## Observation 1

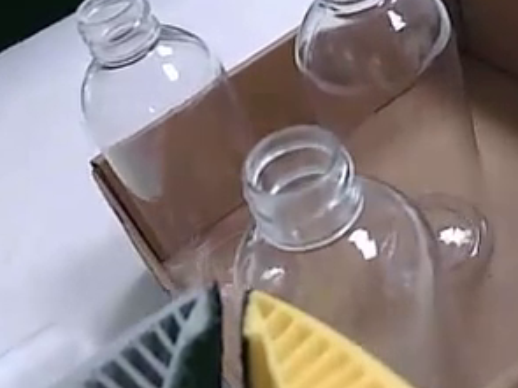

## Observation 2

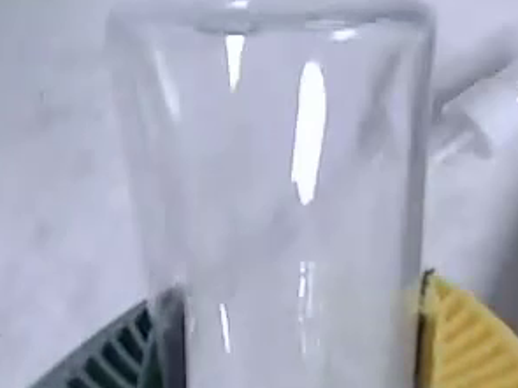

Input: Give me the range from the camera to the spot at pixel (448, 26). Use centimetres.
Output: 28.0 cm
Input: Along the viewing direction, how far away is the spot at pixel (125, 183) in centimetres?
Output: 27.0 cm
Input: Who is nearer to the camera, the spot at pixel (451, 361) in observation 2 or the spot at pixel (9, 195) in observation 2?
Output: The spot at pixel (451, 361) in observation 2
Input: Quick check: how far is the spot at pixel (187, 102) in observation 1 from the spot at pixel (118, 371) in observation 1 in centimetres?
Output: 14.9 cm
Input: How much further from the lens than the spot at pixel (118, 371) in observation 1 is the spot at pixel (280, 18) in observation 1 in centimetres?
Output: 33.5 cm
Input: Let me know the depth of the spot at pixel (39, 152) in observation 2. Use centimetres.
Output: 26.9 cm
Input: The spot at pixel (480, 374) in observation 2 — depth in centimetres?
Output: 10.8 cm
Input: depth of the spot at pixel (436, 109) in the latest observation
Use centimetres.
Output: 27.9 cm
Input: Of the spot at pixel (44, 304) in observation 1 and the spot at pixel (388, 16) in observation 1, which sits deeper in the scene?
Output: The spot at pixel (44, 304) in observation 1
